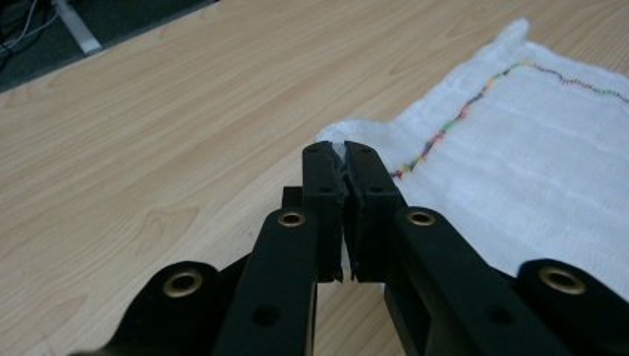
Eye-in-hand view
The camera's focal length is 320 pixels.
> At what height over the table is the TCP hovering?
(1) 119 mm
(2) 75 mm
2
